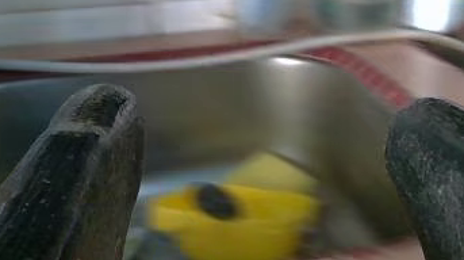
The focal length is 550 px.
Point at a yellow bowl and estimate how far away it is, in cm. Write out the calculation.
Pixel: (257, 239)
Endpoints: (149, 219), (300, 235)
Size in pixels = sqrt((300 - 149)^2 + (235 - 219)^2) = 152 px
Actual size ≈ 12.3 cm
Depth = focal length * actual size / size in pixels = 550 * 12.3 / 152 = 44.5 cm
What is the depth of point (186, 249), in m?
0.43
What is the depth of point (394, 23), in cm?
56.0
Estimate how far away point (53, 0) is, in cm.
57.9
